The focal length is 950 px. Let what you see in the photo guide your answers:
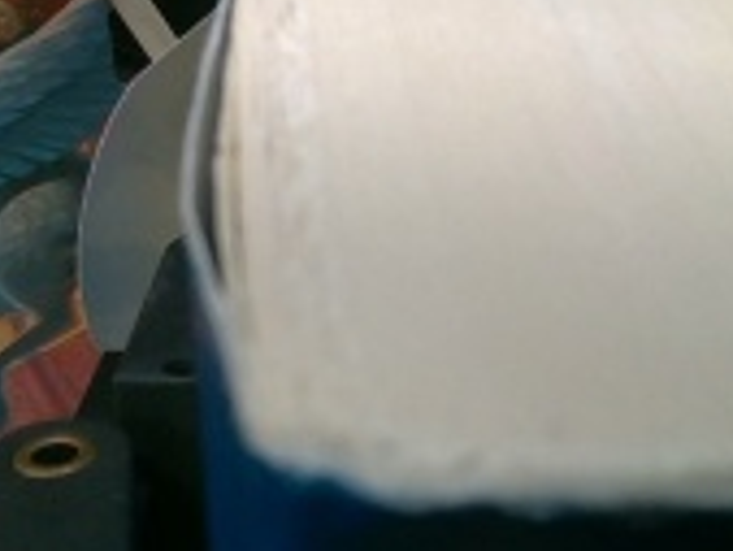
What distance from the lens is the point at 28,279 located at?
30.5cm

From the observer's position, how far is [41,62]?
28.3 cm

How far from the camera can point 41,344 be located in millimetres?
313

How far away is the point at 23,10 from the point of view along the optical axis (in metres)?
0.273

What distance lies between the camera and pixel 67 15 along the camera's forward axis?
28.1cm

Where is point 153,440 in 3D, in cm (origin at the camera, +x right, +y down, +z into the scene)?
(-1.8, 1.4, 8.0)

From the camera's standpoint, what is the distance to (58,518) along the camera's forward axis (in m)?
0.067

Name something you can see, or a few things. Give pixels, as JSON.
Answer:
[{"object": "cream page block", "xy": [622, 97]}]

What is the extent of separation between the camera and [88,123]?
30.1 centimetres

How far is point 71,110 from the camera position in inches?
11.63
